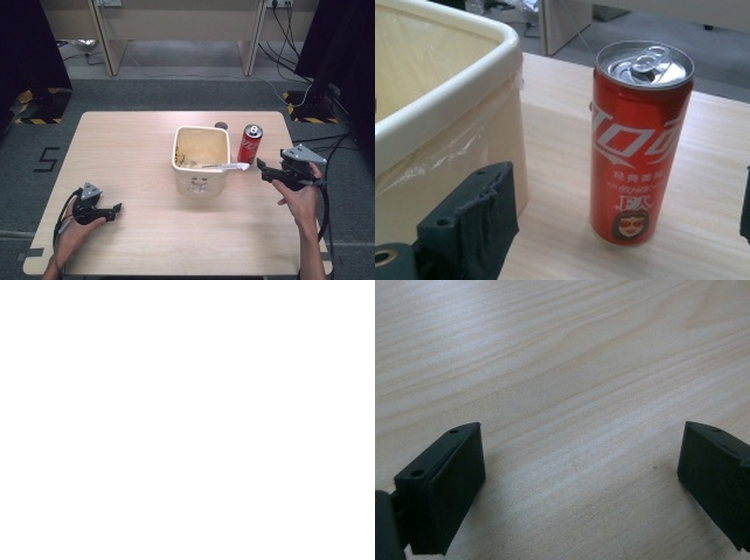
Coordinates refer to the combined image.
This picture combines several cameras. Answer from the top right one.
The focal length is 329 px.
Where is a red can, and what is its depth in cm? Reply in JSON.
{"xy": [640, 142], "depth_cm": 18.4}
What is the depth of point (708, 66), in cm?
181.9
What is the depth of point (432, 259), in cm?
6.5
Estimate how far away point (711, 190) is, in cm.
30.9
